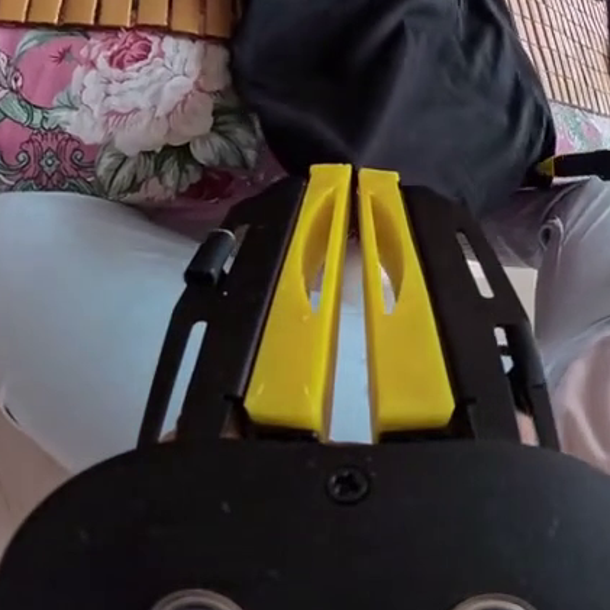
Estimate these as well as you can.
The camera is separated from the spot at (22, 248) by 21.2cm.
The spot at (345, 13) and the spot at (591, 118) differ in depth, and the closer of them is the spot at (345, 13).
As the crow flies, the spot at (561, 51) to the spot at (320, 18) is 40.7cm.
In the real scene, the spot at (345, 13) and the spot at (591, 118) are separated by 44.1cm, point to point.
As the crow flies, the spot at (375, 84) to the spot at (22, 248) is 27.4cm.
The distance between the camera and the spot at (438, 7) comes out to 30.5cm.
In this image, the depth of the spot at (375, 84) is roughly 28.0cm.
